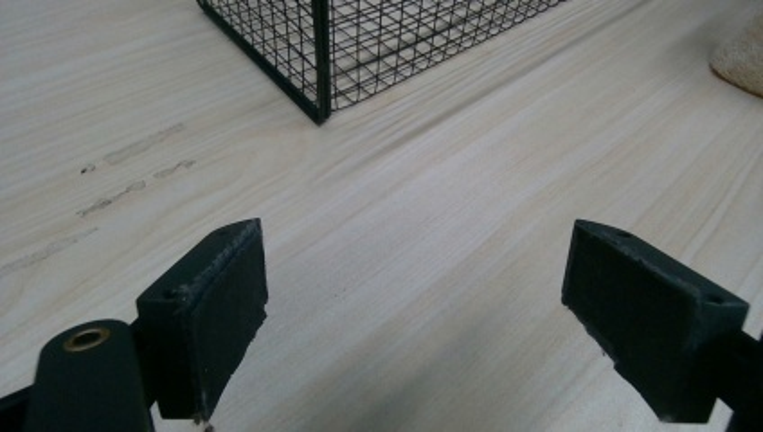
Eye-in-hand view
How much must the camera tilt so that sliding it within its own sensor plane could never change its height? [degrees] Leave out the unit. 33
